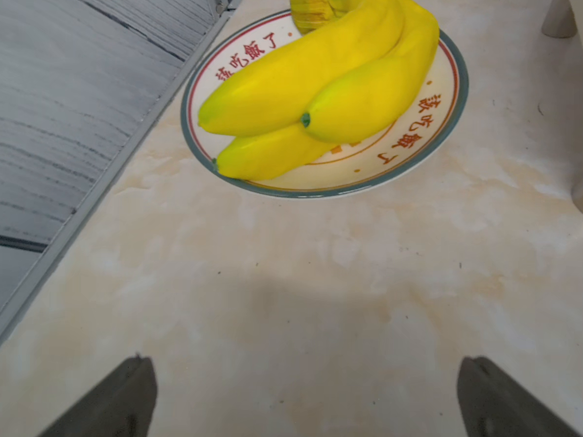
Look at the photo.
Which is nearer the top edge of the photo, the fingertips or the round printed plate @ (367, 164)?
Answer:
the round printed plate @ (367, 164)
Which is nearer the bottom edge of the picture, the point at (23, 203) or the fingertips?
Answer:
the fingertips
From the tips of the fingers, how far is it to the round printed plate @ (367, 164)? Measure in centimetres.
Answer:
12.2cm
